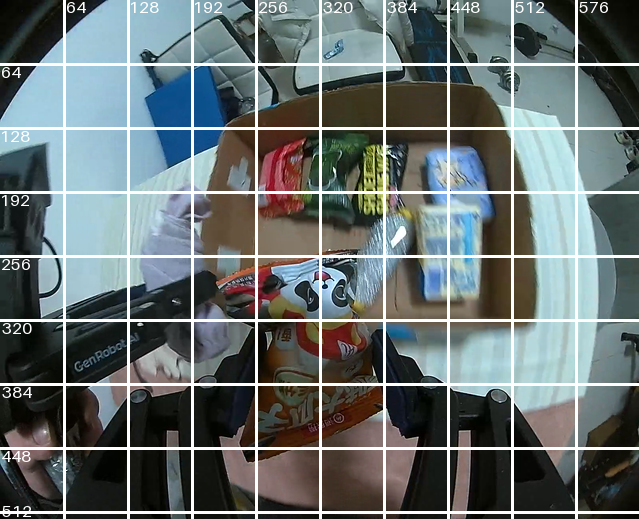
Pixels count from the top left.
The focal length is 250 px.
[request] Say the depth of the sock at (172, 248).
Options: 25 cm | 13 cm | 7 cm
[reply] 13 cm
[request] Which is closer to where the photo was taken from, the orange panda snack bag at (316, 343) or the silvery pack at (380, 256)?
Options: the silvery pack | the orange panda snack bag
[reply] the orange panda snack bag
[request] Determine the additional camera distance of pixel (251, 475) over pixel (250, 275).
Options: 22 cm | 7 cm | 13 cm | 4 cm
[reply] 22 cm
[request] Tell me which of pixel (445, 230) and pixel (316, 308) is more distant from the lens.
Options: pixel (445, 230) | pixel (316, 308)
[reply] pixel (445, 230)
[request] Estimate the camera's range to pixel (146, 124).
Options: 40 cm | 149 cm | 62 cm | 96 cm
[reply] 62 cm
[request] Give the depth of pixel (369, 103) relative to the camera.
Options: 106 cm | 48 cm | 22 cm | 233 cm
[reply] 22 cm
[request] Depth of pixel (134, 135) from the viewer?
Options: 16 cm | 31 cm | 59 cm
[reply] 59 cm
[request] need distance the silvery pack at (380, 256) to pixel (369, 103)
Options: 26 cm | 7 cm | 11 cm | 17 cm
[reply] 17 cm
